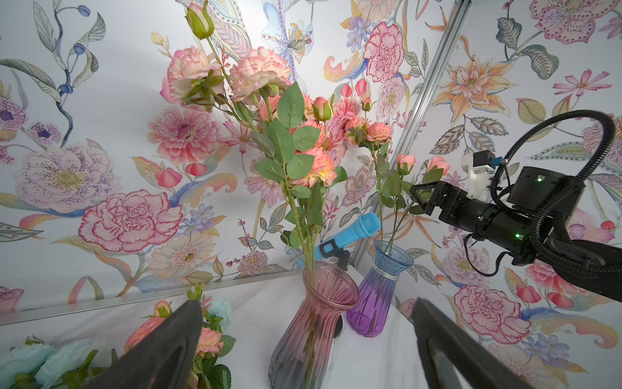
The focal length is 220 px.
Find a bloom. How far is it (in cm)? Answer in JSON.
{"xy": [132, 220], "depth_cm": 42.7}
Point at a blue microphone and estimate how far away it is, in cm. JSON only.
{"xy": [366, 226], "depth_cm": 48.6}
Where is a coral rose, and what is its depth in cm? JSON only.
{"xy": [262, 68], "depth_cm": 23.4}
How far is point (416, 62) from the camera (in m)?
0.716
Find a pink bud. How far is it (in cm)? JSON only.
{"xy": [346, 91], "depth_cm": 60.2}
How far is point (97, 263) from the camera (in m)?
0.420
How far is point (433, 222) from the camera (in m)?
0.730
